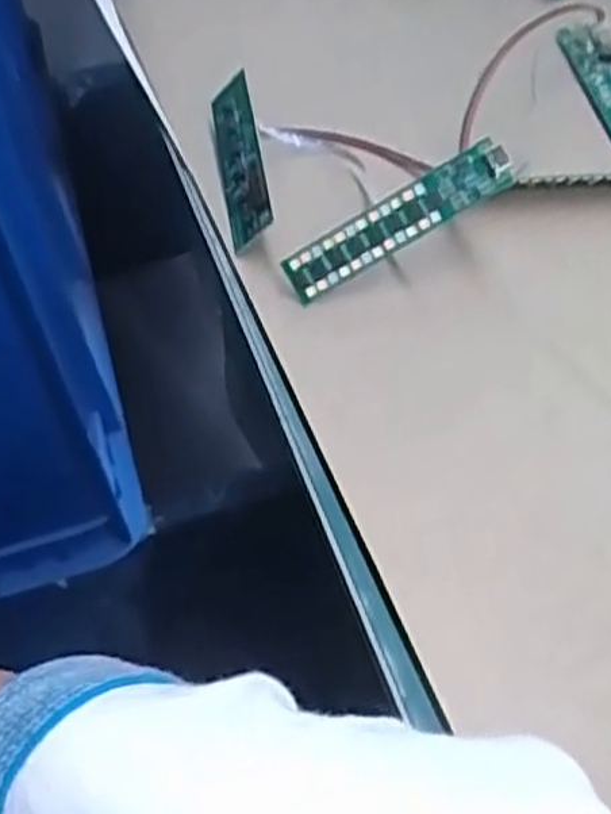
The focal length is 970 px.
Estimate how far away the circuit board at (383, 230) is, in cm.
33.3
